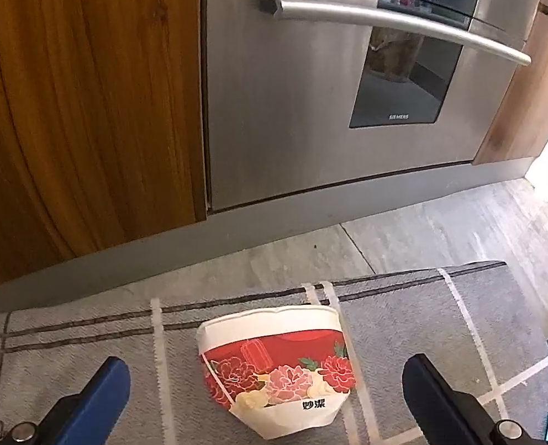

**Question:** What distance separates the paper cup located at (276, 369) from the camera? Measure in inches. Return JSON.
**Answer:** {"estimate_in": 7.3}

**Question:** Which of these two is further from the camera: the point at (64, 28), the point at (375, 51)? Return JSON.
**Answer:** {"estimate": "point at (375, 51)"}

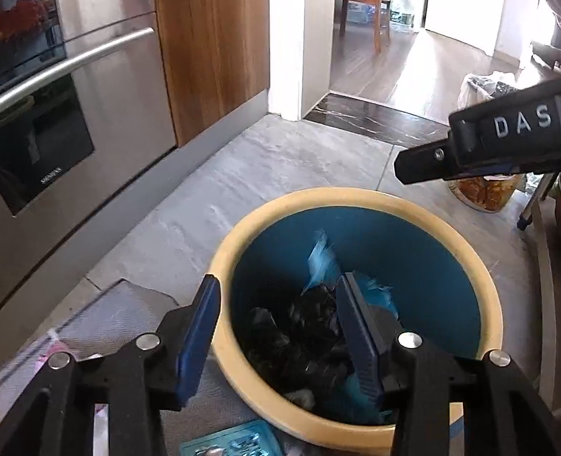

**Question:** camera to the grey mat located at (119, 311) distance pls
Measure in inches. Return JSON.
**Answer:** {"estimate_in": 10.0}

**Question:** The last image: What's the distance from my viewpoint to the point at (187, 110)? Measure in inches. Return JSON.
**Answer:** {"estimate_in": 25.5}

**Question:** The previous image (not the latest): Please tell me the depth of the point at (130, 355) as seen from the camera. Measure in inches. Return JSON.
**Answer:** {"estimate_in": 8.0}

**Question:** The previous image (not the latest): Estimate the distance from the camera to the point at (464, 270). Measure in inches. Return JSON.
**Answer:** {"estimate_in": 11.2}

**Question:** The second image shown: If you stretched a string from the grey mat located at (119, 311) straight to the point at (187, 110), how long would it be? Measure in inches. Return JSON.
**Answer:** {"estimate_in": 20.8}

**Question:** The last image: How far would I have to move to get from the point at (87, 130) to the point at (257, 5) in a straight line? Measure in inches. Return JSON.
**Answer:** {"estimate_in": 22.9}

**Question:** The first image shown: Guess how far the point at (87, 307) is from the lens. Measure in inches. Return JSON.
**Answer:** {"estimate_in": 8.8}

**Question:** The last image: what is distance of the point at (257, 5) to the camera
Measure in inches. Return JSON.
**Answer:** {"estimate_in": 27.2}

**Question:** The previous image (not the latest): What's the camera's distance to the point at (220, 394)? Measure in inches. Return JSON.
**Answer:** {"estimate_in": 6.8}

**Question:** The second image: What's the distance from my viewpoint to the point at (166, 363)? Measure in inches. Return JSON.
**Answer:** {"estimate_in": 2.8}

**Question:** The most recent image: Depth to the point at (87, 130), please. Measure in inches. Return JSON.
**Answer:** {"estimate_in": 17.0}

